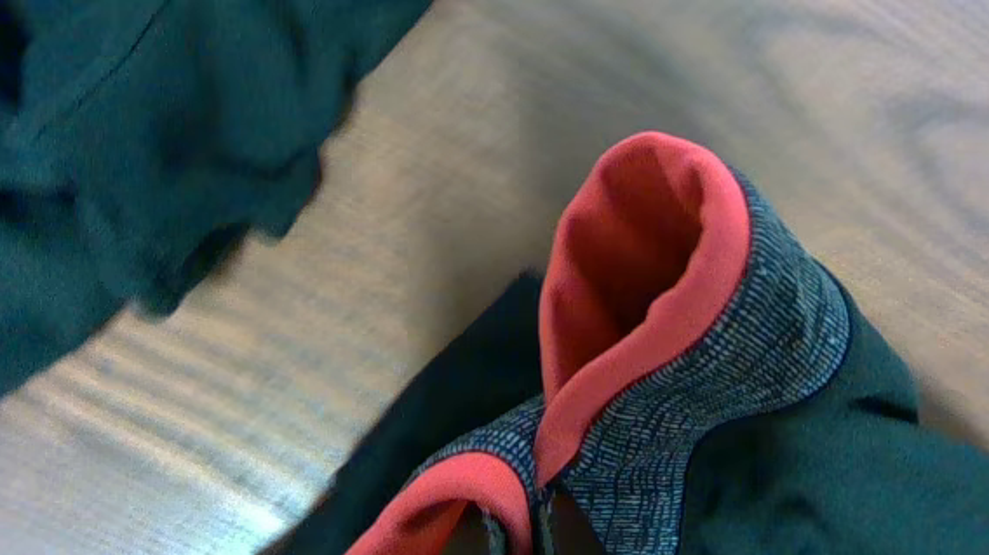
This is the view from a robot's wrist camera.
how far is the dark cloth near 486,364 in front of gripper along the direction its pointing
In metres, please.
0.100 metres
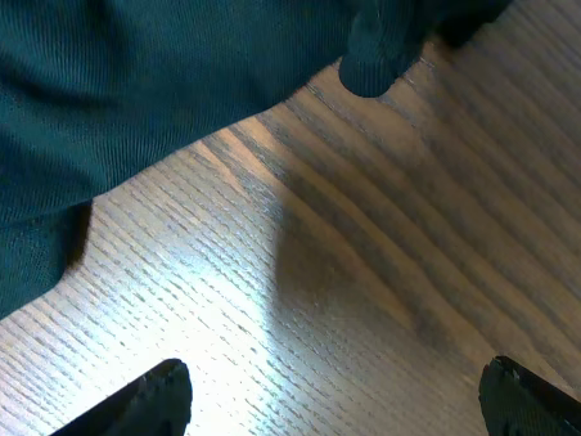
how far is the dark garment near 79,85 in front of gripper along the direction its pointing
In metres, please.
0.056 metres
